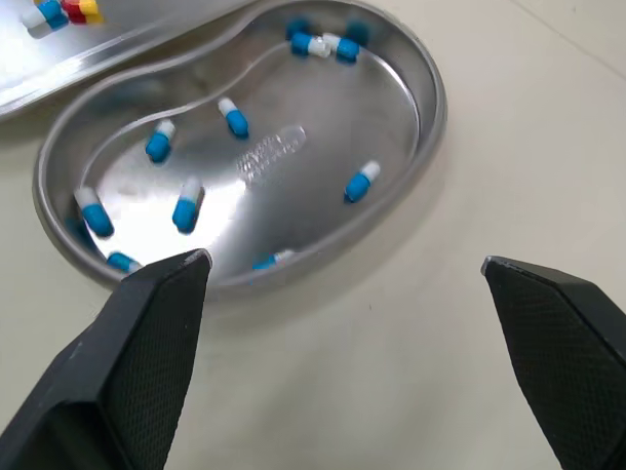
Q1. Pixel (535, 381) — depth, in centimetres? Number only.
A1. 7.9

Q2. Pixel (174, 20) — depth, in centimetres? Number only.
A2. 18.4

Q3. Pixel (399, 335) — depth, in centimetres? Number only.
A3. 15.5

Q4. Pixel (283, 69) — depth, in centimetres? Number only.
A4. 20.8

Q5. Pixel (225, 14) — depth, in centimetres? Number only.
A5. 19.1

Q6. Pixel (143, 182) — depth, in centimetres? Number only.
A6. 17.6

